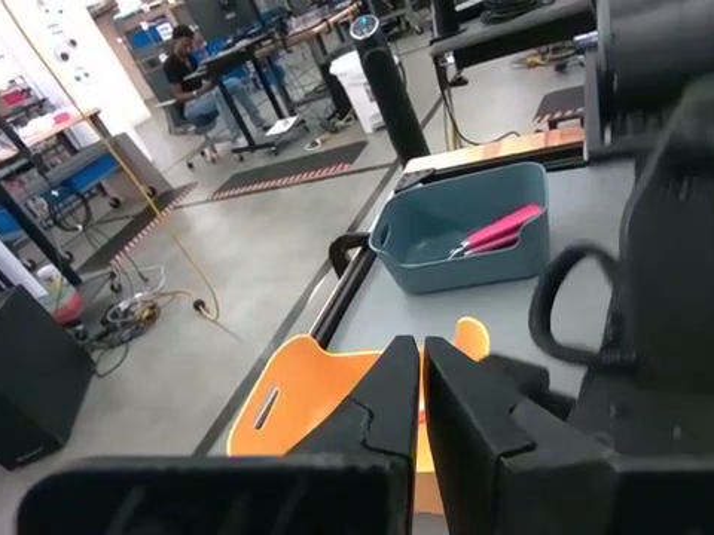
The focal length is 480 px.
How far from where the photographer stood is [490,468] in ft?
0.20

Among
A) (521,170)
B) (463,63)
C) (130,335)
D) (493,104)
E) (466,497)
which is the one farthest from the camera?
(493,104)

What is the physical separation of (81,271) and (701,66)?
4.04 meters

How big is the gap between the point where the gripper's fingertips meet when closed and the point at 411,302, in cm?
46.0

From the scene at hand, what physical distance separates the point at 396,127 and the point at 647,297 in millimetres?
1934

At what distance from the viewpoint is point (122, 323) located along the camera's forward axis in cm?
277.4

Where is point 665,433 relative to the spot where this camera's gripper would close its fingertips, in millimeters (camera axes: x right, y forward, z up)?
(84, 39, -33)

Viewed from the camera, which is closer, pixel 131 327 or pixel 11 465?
pixel 11 465

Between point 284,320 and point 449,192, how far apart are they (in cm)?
169.1

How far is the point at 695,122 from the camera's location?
0.400 ft

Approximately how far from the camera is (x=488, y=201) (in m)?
0.61

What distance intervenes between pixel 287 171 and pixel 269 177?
15.6cm

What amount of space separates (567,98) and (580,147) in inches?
103.15

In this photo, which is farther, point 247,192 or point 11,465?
point 247,192

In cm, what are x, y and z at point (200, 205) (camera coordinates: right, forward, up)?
(-130.1, 405.8, 51.3)

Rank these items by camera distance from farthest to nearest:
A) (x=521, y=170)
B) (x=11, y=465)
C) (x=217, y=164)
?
(x=217, y=164) → (x=11, y=465) → (x=521, y=170)

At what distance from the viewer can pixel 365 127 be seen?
3.87m

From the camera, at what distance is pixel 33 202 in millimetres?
3342

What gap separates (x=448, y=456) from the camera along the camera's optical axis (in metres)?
0.08

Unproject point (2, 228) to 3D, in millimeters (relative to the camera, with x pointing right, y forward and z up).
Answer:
(-2393, 3321, 266)

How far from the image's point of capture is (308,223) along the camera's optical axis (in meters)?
2.94

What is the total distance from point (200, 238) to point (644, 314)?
3.55 meters

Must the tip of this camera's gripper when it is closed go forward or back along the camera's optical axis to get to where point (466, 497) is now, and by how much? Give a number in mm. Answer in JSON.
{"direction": "back", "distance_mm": 37}

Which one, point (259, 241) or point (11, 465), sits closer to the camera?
point (11, 465)

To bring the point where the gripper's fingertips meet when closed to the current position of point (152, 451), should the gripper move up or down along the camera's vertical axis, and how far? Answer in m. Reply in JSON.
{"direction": "down", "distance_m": 0.681}

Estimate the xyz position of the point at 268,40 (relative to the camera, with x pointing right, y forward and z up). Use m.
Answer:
(-0.718, 3.957, 1.850)

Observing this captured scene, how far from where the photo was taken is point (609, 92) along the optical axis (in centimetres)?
19.3
